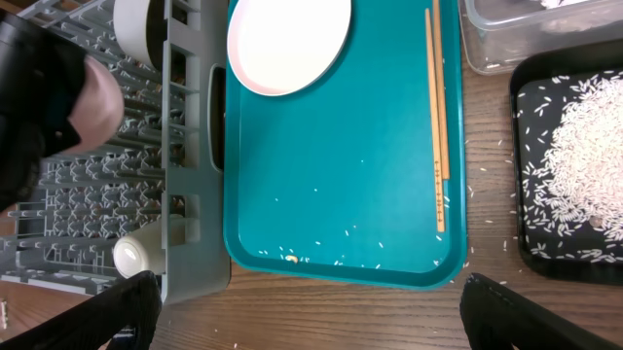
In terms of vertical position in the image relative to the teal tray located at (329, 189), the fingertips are further down.
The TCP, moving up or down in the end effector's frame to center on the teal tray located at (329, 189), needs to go 10.5 centimeters down.
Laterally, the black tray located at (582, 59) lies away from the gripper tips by 23.1 centimeters right.
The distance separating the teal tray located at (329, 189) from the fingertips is 29.0 centimeters.
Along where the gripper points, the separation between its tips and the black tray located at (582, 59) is 21.2 centimeters.
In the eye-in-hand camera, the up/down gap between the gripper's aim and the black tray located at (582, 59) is 4.9 centimeters up.
